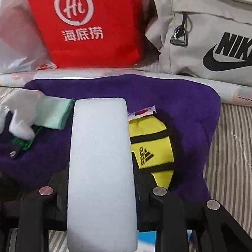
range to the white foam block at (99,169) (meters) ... 0.081
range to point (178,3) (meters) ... 0.256
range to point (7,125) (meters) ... 0.281
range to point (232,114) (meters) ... 0.284
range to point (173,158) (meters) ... 0.210
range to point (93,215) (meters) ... 0.070
